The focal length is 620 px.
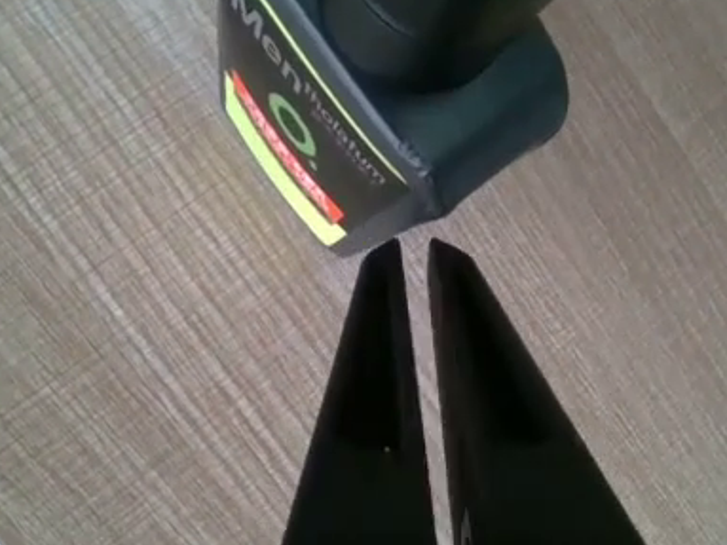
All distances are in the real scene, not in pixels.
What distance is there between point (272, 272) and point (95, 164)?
0.062 m

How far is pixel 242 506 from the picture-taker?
192 millimetres

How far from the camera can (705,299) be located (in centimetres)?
22.6

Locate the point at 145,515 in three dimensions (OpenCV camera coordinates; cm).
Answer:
(-6.7, 7.4, 18.6)

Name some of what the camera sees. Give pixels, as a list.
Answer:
- bottle [391,84]

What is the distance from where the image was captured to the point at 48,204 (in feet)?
0.601

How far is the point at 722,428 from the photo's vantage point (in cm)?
22.8

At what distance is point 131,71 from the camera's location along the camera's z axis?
0.616 feet

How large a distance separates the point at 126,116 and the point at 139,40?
0.076 feet

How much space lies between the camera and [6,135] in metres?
0.181

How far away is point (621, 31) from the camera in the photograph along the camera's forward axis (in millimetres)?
215

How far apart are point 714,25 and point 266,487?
0.222 meters

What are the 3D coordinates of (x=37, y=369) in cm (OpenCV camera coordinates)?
(-9.6, 2.9, 18.1)

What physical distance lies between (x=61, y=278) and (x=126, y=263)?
1.9 centimetres

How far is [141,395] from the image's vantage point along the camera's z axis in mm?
187
